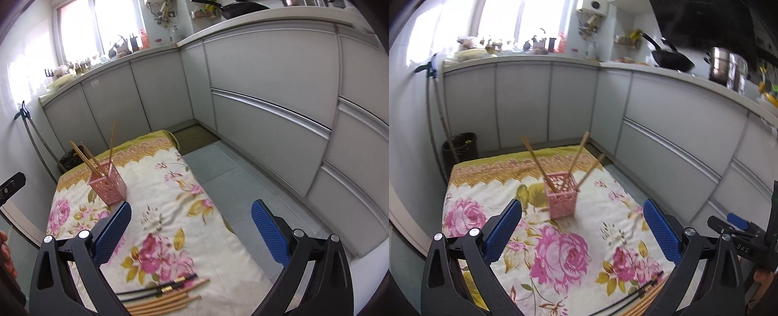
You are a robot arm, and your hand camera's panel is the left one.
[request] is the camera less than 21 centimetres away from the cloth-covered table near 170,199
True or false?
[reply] False
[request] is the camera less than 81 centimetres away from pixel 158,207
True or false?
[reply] True
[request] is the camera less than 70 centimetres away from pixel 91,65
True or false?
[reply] False
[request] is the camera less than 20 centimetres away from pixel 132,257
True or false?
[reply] False
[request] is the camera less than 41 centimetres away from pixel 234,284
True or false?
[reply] True
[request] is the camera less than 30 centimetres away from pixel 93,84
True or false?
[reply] False
